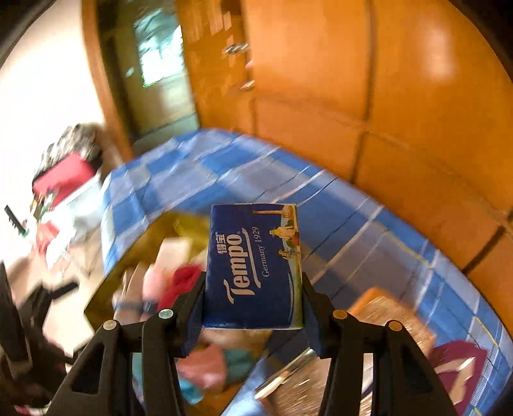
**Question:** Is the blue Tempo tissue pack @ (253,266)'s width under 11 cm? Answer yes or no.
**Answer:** Yes

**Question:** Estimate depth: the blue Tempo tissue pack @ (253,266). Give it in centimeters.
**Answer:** Around 9.8 cm

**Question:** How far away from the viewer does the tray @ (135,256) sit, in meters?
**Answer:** Around 0.316 m

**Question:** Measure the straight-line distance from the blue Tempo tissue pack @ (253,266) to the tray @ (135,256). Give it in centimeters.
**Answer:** Around 31.0 cm

